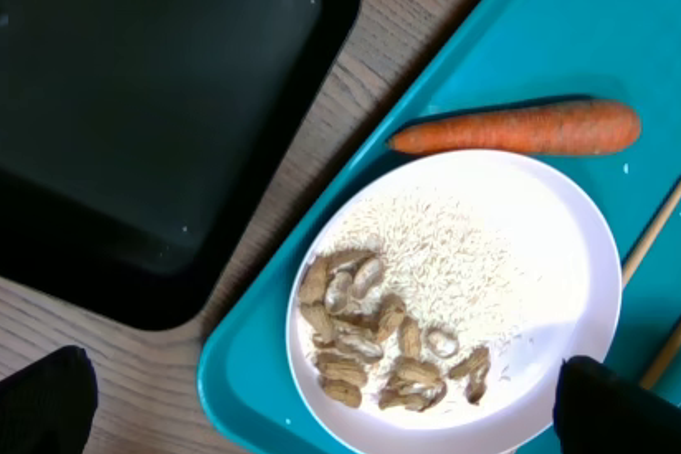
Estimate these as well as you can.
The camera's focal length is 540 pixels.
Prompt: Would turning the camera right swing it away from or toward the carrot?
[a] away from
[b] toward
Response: b

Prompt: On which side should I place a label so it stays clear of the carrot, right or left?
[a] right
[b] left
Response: b

